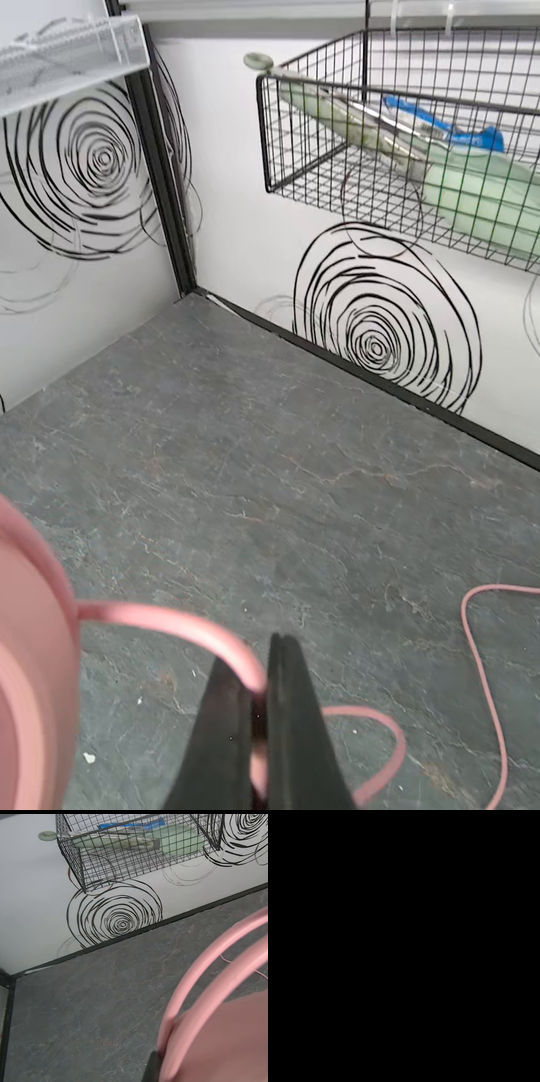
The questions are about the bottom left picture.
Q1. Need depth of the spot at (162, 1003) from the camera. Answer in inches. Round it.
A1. 20 in

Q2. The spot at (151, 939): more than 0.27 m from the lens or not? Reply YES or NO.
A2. YES

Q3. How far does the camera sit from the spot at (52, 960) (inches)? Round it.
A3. 29 in

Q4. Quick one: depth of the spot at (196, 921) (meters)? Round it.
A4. 0.63 m

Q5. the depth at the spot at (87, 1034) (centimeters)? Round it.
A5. 53 cm

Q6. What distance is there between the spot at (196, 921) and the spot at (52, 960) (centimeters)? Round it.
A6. 53 cm

